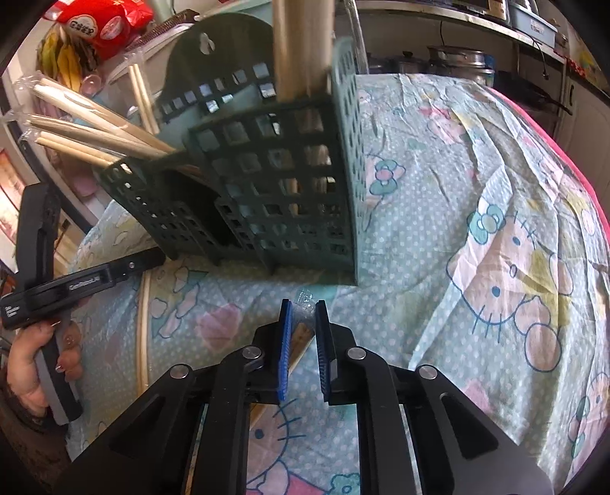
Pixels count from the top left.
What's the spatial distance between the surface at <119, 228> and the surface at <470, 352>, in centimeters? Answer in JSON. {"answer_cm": 41.7}
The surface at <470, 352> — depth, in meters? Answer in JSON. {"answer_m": 0.092}
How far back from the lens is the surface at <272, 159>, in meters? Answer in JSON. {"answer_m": 0.085}
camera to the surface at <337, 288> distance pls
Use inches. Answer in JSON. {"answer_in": 5.4}
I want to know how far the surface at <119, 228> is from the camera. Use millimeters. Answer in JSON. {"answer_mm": 272}
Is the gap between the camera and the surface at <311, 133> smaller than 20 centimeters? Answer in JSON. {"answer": true}
